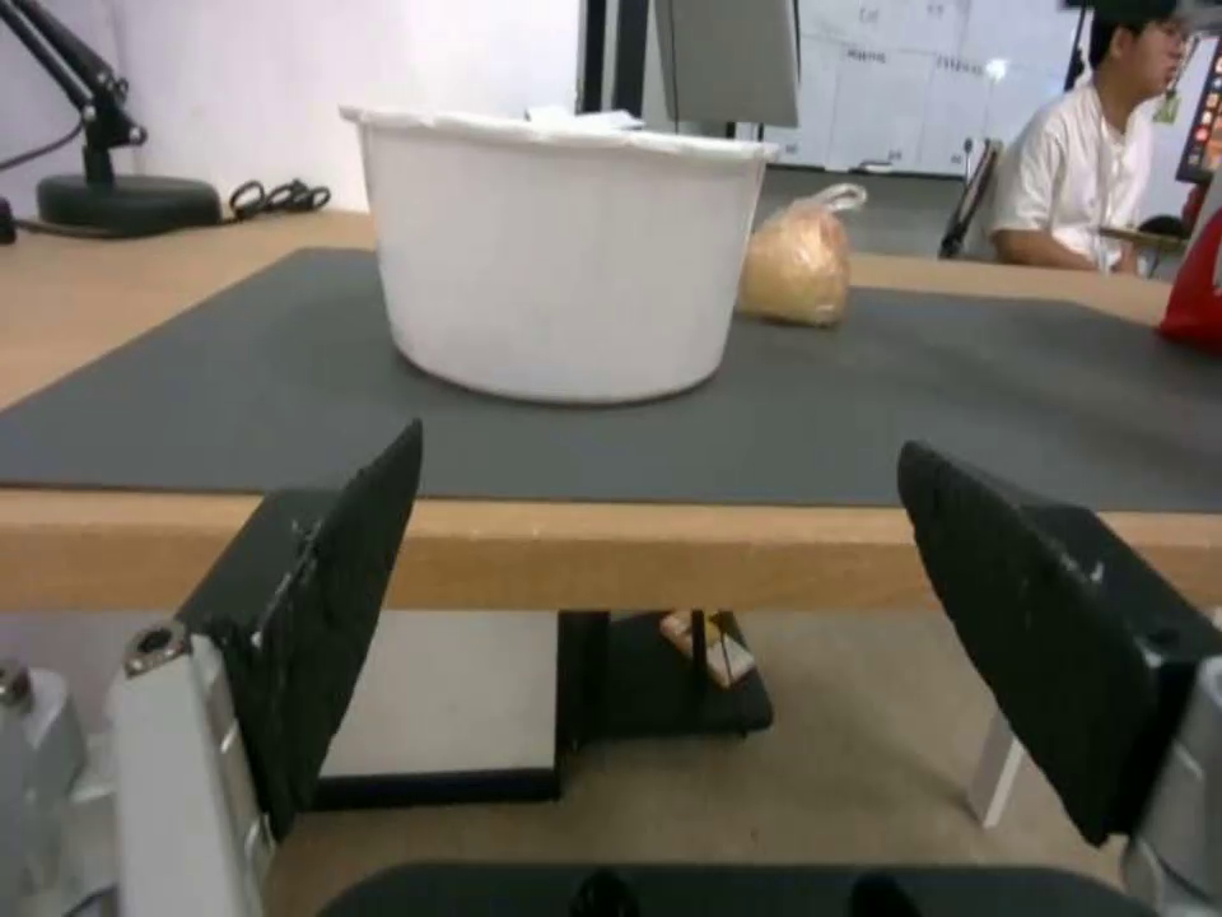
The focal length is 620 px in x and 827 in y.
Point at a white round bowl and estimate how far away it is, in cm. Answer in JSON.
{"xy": [561, 263], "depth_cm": 26.2}
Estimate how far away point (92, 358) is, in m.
0.303
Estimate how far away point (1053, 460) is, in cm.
30.8
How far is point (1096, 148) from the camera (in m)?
1.822
